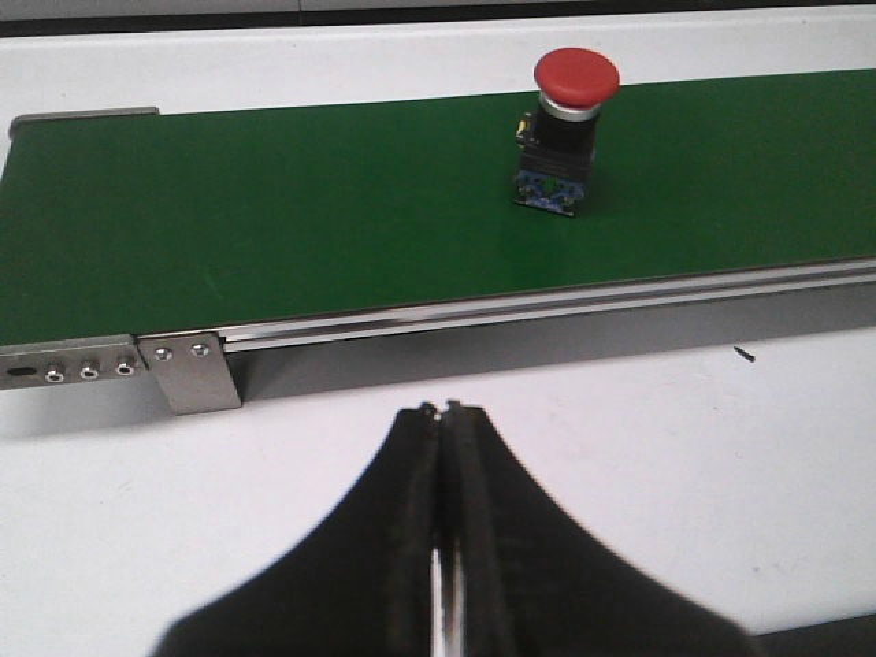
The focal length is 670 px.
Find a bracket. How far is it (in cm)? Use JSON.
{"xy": [192, 374], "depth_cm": 32.2}
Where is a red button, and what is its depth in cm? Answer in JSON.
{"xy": [567, 127], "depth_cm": 31.5}
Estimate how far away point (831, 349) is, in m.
0.40
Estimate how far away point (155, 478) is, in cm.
33.3
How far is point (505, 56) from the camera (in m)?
0.56
